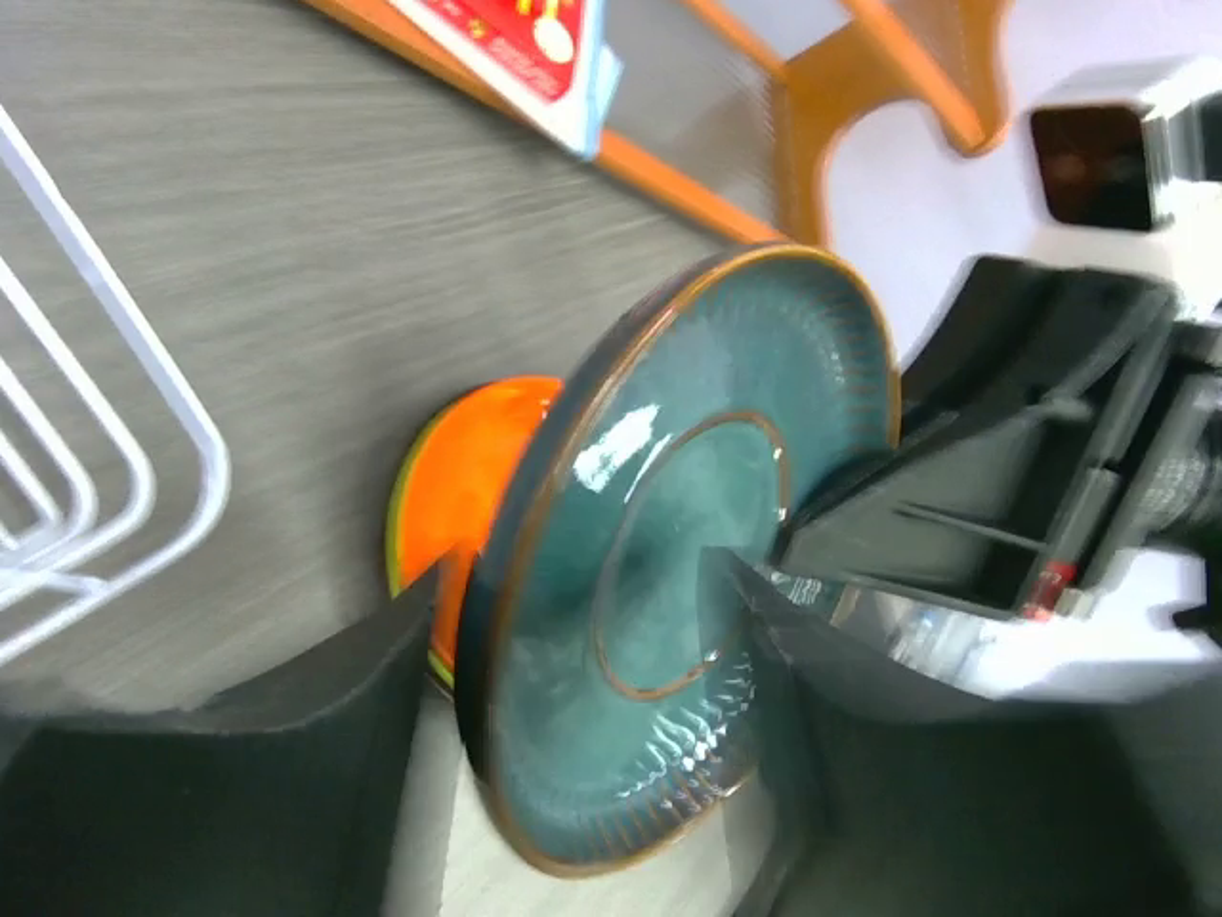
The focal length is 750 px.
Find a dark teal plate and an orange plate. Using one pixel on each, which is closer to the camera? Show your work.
Dark teal plate: pixel (604, 686), depth: about 16.2 cm
Orange plate: pixel (461, 467), depth: about 30.6 cm
Comparison: 16.2 < 30.6
Answer: dark teal plate
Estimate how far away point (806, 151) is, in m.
0.585
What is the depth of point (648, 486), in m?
0.151
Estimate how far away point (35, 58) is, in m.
0.247
